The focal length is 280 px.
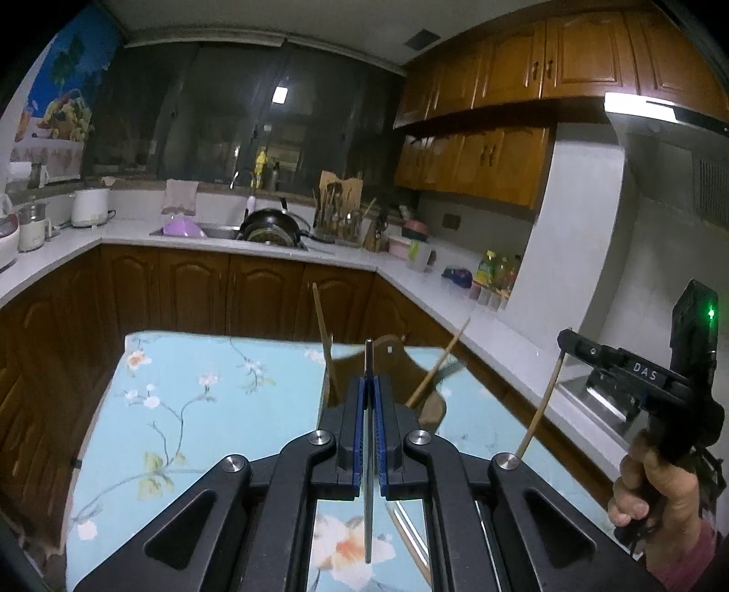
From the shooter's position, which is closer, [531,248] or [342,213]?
[531,248]

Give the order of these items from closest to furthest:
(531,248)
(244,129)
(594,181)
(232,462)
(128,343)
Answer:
(232,462)
(128,343)
(594,181)
(531,248)
(244,129)

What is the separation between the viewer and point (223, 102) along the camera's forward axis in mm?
1345

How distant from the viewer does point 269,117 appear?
1477 millimetres

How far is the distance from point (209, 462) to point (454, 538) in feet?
1.175

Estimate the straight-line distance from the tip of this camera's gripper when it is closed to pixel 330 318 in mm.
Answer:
1255

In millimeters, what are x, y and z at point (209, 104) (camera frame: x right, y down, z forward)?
(-1008, -1351, 1320)

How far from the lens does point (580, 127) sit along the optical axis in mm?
712

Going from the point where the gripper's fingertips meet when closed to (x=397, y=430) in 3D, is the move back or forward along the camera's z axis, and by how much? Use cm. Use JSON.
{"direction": "back", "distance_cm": 4.7}

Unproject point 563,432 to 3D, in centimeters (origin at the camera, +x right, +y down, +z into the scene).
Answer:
(45.5, 27.5, 50.2)

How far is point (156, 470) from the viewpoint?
0.246 meters

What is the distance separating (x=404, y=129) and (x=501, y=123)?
33.62 inches

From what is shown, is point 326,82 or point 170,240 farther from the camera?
point 326,82

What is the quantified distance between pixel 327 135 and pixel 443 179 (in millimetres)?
816

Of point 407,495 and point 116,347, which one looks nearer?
point 407,495

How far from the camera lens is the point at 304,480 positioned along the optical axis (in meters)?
0.061

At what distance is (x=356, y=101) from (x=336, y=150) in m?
0.406

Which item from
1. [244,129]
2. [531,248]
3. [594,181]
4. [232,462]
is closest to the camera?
[232,462]

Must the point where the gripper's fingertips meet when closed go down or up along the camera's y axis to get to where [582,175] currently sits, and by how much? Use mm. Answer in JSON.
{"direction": "up", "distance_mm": 540}

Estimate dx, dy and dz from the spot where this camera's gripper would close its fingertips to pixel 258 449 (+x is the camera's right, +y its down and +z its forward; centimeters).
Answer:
(-14.2, 15.1, 21.1)

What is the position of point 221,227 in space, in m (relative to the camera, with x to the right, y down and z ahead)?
(-0.818, -0.483, 1.469)

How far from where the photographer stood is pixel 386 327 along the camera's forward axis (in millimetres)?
1314

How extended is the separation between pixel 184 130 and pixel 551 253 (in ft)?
7.099

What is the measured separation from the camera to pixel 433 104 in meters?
1.352

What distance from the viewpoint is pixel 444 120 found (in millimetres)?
1340

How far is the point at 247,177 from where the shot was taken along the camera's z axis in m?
1.583

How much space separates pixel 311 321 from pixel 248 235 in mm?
530
